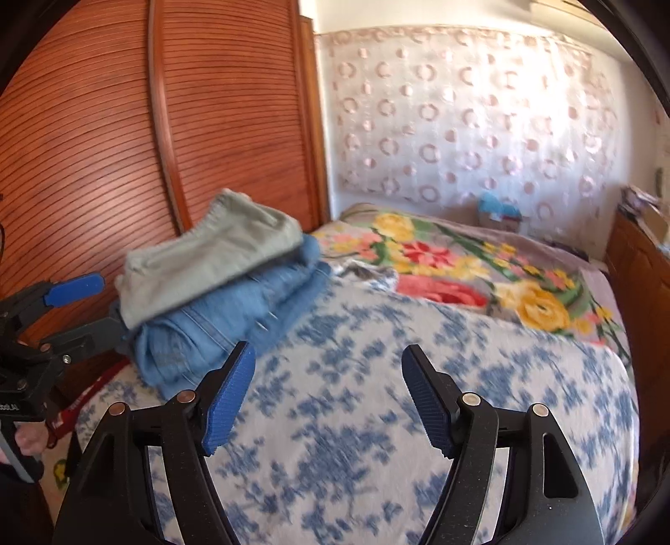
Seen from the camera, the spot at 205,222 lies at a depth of 31.9 centimeters.
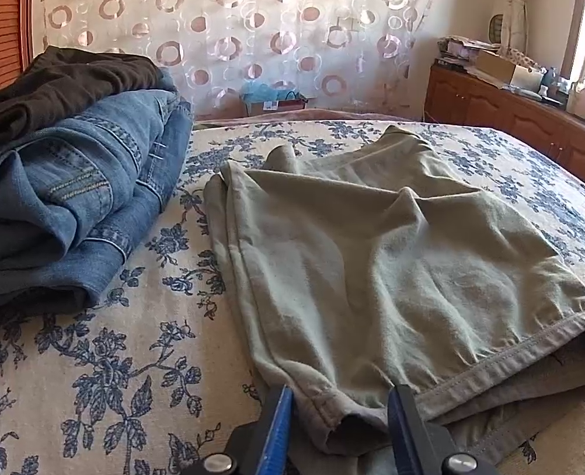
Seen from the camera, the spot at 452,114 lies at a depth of 196.4 centimeters.
